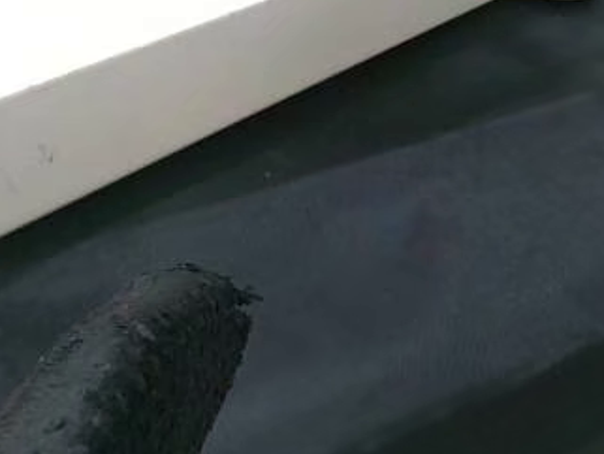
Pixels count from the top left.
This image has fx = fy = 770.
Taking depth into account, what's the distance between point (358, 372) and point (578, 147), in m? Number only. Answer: 0.109
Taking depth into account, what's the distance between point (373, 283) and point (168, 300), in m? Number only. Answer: 0.105
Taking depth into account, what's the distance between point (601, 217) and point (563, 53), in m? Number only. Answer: 0.082
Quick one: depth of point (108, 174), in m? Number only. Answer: 0.203
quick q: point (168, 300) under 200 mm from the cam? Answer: Yep
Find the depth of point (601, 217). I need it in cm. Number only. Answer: 20.9
